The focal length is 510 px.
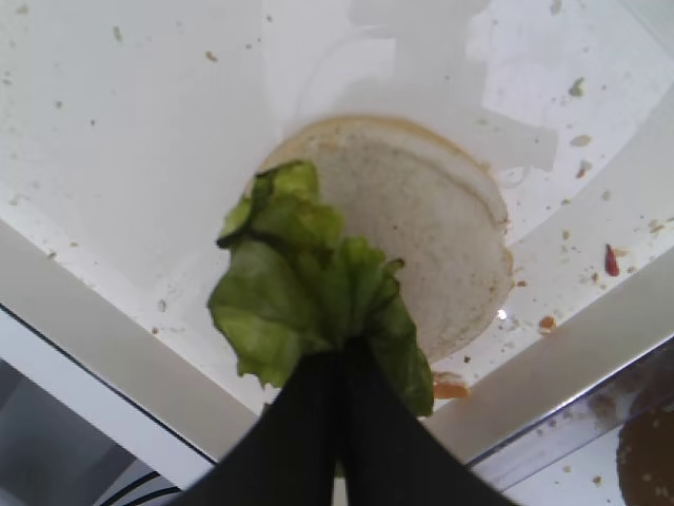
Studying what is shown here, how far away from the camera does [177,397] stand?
0.680 ft

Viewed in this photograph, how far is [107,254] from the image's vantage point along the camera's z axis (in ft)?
0.655

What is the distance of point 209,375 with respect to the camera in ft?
0.714

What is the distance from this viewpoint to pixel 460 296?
16.8cm

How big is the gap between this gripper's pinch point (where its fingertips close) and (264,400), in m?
0.111

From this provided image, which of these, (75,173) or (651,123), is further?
(75,173)

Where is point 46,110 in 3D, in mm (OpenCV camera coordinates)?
(-101, -44, 179)

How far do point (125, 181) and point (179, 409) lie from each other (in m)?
0.092

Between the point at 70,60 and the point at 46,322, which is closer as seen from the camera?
the point at 70,60

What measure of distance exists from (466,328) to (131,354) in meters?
0.129

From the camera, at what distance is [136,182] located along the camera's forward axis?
0.185 metres

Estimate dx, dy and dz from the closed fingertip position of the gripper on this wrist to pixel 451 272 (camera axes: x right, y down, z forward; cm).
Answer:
(3.6, -2.2, 4.6)

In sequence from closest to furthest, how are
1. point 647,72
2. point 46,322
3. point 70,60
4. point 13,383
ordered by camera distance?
point 647,72 → point 70,60 → point 46,322 → point 13,383

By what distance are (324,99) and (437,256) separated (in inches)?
2.42

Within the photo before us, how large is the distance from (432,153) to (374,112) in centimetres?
2.4

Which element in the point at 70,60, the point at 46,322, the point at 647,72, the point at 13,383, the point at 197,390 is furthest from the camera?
the point at 13,383

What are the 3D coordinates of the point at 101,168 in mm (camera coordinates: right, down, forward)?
(-85, -25, 185)

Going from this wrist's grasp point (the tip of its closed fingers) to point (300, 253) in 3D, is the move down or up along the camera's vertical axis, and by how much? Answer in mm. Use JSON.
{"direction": "up", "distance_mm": 29}

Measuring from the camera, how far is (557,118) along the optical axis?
15.6cm

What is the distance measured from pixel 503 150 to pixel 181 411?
0.156 m

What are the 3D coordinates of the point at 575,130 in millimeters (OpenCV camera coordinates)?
(71, -32, 157)

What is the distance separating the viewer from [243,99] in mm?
167

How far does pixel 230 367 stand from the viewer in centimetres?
21.4

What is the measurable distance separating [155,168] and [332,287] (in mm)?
102

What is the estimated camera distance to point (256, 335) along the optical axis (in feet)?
0.353

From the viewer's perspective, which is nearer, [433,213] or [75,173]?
[433,213]

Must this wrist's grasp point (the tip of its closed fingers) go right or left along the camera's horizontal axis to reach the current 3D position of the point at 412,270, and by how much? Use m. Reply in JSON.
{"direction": "right", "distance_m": 0.024}
